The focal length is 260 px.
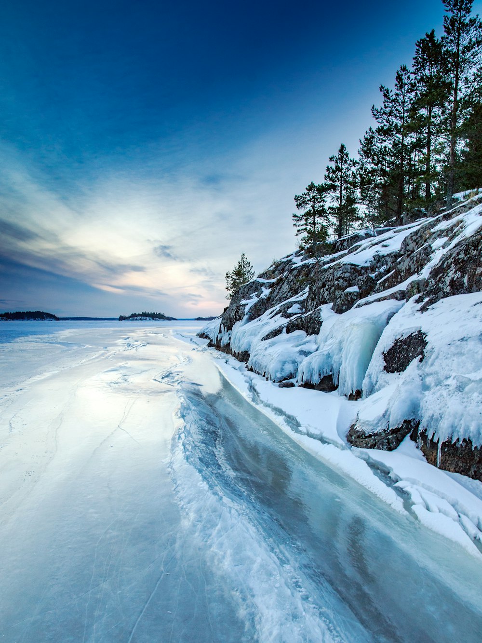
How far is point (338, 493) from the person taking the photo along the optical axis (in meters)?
4.32

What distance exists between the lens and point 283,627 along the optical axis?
220 cm

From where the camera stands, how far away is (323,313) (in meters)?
11.7

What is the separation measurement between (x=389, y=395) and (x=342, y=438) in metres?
1.46

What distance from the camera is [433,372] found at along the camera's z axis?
5004 mm

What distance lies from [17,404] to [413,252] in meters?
13.7

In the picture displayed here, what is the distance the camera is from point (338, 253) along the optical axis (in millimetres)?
18422

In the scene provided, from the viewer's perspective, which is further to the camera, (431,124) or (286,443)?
(431,124)

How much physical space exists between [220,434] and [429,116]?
22.6 meters

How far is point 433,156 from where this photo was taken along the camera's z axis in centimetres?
1558

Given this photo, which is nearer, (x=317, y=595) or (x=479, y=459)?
(x=317, y=595)

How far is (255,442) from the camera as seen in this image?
618 cm

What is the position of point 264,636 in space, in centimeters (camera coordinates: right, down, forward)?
(19, 255, 213)

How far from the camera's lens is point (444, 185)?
62.4 ft

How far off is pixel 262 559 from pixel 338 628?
857 millimetres

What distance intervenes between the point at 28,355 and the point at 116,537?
741 inches

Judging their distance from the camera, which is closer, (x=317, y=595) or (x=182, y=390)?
(x=317, y=595)

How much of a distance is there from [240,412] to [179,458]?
343cm

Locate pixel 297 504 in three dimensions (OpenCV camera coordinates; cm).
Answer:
(85, 275, 395)

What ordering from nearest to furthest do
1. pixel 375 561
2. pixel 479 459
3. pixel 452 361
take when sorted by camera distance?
pixel 375 561
pixel 479 459
pixel 452 361

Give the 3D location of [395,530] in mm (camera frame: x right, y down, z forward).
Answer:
(2088, 2820, 3553)

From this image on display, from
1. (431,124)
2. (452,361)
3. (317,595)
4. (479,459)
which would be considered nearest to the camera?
(317,595)

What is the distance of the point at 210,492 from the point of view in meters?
3.97
